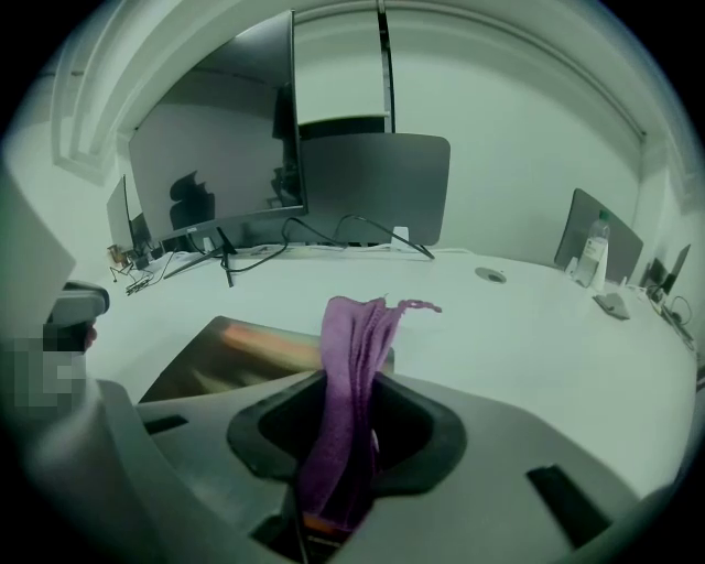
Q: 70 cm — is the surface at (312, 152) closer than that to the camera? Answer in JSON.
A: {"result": true}
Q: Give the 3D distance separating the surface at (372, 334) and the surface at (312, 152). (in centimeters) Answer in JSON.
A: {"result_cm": 38.2}
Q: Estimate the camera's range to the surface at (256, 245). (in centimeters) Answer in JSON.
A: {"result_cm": 44.8}
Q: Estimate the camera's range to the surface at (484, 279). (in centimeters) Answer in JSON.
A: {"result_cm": 26.3}
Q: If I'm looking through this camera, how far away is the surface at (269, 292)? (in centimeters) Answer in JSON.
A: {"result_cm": 25.2}
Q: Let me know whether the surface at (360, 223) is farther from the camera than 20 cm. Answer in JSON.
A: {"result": true}
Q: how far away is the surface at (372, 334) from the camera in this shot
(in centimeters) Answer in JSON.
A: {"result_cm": 9.8}
